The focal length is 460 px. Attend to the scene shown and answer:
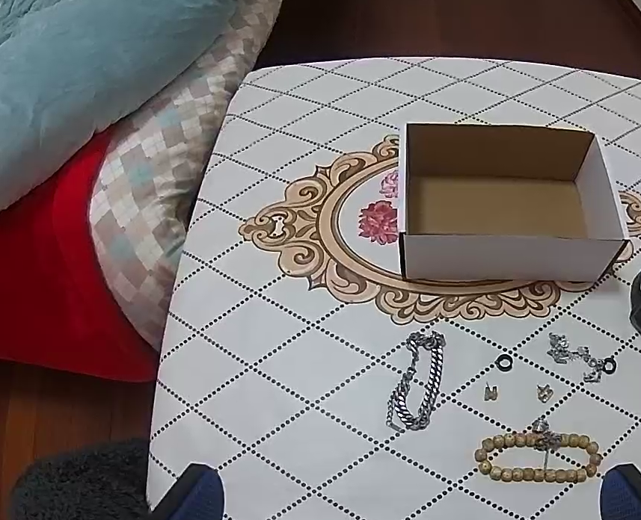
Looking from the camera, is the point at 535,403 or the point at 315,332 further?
the point at 315,332

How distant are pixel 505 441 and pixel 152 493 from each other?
11.35 inches

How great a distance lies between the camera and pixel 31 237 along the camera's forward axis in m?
0.455

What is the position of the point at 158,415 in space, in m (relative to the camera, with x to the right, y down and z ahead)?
(-0.144, 0.126, 0.362)

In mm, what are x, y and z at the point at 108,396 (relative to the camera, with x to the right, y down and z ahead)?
(-450, 259, 854)

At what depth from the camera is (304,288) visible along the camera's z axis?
39.5 cm

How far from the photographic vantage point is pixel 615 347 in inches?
12.38

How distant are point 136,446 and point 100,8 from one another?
1.639ft

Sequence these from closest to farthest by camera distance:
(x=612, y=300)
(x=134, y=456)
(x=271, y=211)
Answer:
(x=612, y=300), (x=134, y=456), (x=271, y=211)

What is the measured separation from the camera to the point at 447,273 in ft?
1.185

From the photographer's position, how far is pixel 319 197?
1.450 ft

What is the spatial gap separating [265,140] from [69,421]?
2.463 ft

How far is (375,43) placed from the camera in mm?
1278

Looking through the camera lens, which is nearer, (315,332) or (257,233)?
(315,332)

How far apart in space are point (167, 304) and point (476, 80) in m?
0.432

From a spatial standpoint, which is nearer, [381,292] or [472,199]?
[381,292]

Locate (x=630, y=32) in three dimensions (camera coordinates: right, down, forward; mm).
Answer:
(1011, -864, 1203)

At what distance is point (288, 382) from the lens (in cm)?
35.6

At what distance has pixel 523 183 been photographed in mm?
406

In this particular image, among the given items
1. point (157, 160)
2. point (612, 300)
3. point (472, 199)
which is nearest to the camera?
point (612, 300)

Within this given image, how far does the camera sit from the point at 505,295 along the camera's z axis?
14.03 inches

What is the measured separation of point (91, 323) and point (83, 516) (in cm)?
29.1

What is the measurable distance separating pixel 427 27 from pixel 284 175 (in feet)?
3.642
